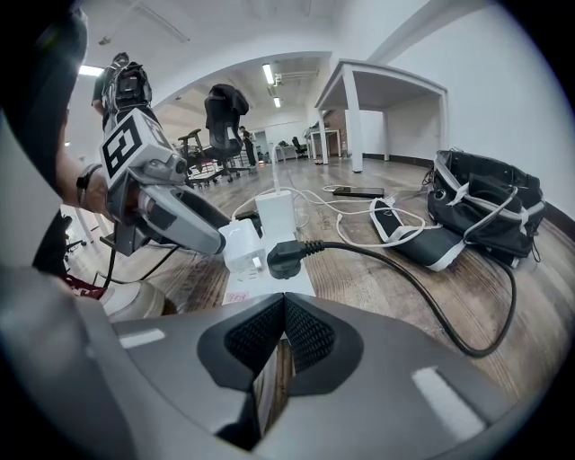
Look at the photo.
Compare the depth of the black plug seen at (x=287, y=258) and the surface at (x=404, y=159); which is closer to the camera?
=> black plug seen at (x=287, y=258)
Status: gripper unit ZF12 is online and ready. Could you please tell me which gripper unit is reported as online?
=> ZF12
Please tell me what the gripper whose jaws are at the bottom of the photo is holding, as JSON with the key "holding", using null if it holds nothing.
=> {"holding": null}
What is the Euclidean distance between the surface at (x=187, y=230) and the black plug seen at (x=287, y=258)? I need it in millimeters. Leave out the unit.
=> 101
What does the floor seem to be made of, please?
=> The floor seems to be made of wood or a wood-look material.
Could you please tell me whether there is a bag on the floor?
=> Yes, there is.
